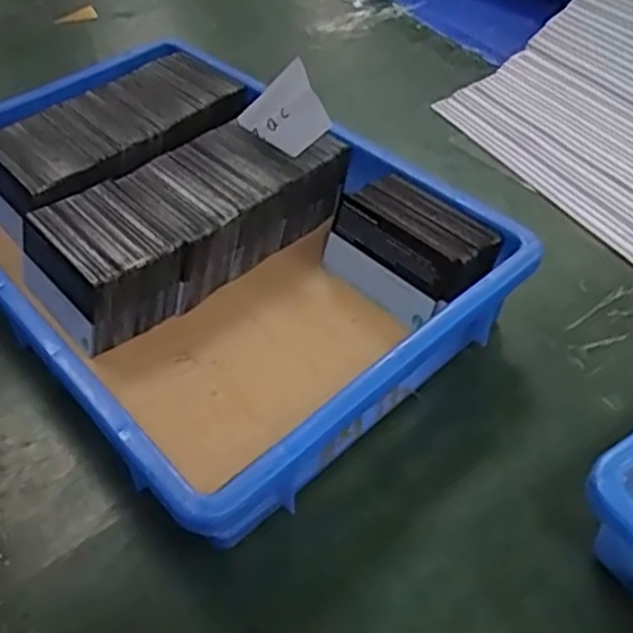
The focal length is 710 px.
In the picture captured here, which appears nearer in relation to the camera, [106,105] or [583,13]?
[106,105]

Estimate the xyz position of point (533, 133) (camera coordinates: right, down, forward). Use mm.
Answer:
(168, -143, 545)

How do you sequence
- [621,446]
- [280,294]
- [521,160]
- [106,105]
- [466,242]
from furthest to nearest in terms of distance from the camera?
[521,160]
[106,105]
[280,294]
[466,242]
[621,446]

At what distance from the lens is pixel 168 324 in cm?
41.8

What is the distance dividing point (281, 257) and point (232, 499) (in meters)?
0.200

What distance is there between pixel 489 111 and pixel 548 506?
1.092 feet

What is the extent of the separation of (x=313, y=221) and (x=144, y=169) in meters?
0.113

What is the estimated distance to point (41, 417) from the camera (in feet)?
1.258

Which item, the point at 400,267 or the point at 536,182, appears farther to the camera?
the point at 536,182

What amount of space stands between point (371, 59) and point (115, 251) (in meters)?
0.352

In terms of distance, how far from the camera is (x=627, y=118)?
527 millimetres

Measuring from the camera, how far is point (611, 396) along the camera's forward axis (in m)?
0.396

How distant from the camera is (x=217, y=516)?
28.8cm

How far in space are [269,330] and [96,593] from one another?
16.1cm

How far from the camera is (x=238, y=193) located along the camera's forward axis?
16.44 inches

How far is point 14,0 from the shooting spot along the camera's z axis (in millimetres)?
727

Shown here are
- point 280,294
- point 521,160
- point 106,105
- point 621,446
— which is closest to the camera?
point 621,446

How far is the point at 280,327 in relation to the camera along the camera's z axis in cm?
41.1

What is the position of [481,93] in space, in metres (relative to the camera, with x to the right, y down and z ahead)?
(0.137, -0.186, 0.580)

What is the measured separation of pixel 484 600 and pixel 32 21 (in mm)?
696

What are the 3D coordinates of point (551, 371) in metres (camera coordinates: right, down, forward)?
(0.132, 0.029, 0.412)

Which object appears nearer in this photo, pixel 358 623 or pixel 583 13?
pixel 358 623

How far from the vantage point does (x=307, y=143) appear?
1.432 feet
